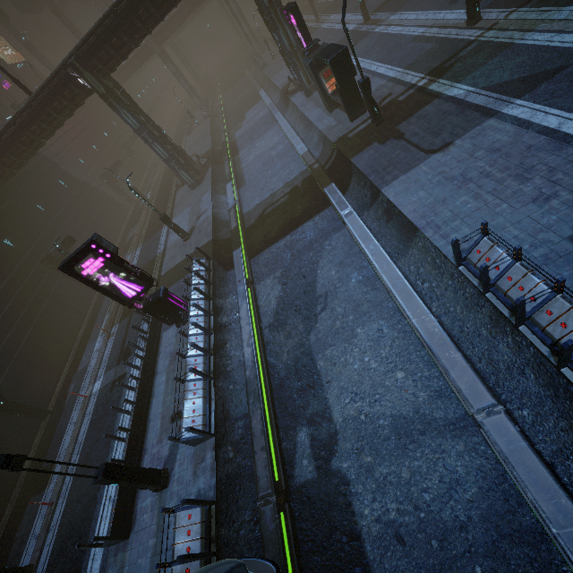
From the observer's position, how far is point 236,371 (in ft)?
41.8

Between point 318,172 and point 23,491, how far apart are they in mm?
24172

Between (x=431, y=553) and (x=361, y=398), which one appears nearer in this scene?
(x=431, y=553)

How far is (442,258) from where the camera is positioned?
9.63 metres

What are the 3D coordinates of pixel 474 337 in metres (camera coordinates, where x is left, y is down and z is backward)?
(-5.52, 1.51, -8.39)

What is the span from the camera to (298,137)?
22.3 meters

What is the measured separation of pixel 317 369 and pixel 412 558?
5.59 meters

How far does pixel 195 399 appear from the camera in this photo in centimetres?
1134

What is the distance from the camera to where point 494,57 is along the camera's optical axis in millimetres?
13766

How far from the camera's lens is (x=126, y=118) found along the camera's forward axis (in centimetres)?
2331

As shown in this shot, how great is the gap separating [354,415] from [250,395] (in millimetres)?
4045

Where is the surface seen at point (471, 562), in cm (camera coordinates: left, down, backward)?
(-402, 601, -623)

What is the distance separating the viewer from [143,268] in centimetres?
2395

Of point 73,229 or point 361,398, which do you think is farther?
point 73,229

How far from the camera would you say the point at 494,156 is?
1054 centimetres

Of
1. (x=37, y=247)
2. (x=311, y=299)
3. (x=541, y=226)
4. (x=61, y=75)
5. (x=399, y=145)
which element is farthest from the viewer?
(x=37, y=247)

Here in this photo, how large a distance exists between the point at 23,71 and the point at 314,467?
7868 centimetres

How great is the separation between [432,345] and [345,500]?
509 cm

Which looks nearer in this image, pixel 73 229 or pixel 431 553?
pixel 431 553

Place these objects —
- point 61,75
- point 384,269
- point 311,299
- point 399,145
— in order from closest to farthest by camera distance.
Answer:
point 384,269, point 311,299, point 399,145, point 61,75

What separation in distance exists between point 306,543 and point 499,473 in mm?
5429

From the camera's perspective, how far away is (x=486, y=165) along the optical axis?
34.5ft

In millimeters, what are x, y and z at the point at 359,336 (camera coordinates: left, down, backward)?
(-2736, 1863, -10742)
